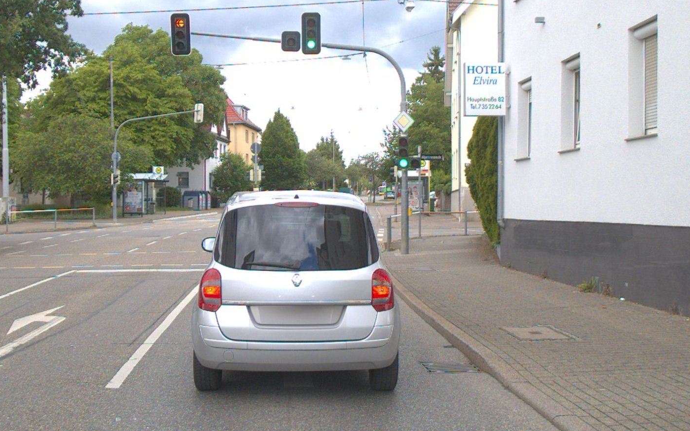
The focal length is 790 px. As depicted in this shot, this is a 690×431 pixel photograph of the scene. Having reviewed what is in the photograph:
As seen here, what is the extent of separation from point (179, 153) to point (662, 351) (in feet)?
193

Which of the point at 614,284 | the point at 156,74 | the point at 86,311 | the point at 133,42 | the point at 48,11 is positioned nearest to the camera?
the point at 86,311

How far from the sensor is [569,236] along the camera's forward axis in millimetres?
12876

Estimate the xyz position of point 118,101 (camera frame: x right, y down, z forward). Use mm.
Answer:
(-17502, -8372, 60153)

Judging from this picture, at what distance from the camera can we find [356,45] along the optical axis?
21.0 meters

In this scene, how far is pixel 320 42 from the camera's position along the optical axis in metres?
20.7

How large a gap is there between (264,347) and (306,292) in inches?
18.9

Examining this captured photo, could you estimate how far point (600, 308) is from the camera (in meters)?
10.1

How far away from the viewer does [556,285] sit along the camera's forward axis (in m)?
12.6

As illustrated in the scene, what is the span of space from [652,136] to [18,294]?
987 cm

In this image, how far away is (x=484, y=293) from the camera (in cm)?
1201

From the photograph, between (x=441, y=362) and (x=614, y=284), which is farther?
(x=614, y=284)

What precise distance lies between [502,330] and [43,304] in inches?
266

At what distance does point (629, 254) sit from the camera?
430 inches

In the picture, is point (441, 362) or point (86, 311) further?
point (86, 311)

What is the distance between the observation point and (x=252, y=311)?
19.1ft

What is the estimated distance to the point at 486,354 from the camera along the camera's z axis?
7492 mm

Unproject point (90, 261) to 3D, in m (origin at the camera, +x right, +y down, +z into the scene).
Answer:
(-6.37, 1.11, 19.52)

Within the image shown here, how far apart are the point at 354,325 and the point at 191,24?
16.2 meters

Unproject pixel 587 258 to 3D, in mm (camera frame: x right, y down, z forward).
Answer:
(3689, 621, 12287)

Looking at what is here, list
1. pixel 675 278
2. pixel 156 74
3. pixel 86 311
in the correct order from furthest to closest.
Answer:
pixel 156 74 → pixel 86 311 → pixel 675 278

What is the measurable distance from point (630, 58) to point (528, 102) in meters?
4.65

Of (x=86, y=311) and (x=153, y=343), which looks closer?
(x=153, y=343)
